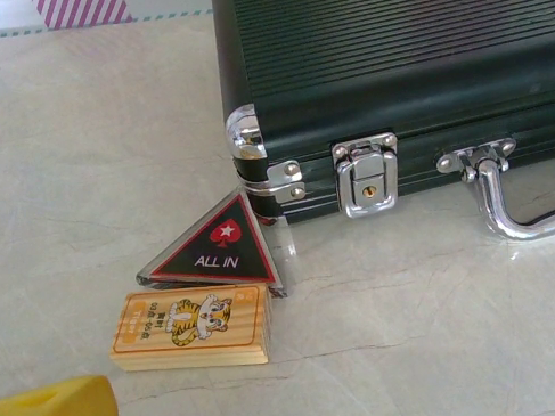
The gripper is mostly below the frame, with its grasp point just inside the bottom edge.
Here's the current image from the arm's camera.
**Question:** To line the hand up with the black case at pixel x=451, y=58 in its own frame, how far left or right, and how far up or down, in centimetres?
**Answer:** It's 4.6 cm right and 5.5 cm up in the gripper's frame.

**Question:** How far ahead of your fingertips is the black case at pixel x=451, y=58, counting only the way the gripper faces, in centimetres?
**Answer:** It's 12.3 cm.

